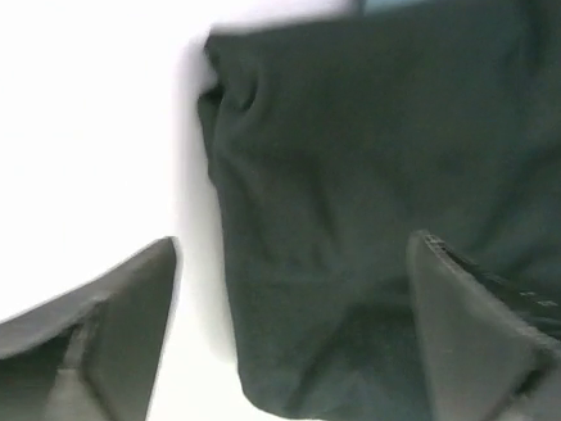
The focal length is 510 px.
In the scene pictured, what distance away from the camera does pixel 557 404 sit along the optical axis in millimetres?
69

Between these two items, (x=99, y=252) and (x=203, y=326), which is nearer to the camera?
(x=99, y=252)

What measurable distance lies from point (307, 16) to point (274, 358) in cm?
16.3

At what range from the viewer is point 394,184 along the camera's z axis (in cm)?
22.3

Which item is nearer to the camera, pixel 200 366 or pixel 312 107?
pixel 312 107

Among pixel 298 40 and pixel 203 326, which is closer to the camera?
pixel 298 40

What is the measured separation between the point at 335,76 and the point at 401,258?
88 mm

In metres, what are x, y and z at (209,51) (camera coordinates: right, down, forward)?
(-0.027, -0.060, 0.188)

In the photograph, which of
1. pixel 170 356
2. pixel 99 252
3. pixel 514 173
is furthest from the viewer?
pixel 170 356

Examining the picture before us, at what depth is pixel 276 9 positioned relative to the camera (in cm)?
20.1

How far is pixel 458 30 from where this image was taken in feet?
0.669

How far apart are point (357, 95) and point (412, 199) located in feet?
0.171

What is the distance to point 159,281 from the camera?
0.448 feet

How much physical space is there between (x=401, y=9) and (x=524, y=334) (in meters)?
0.168

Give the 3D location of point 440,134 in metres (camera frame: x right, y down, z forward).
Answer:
(0.069, -0.033, 0.213)

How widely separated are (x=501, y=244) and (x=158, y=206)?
5.65 inches

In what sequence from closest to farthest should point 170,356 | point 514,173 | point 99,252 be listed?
point 99,252, point 514,173, point 170,356

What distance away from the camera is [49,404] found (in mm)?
79

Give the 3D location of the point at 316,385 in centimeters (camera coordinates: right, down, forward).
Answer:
(1.8, 8.7, 25.4)

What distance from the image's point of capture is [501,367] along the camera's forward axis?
8.8 centimetres

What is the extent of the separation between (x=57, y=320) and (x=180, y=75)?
4.58 inches

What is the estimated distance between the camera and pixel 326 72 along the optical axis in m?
0.215

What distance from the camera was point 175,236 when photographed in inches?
8.12
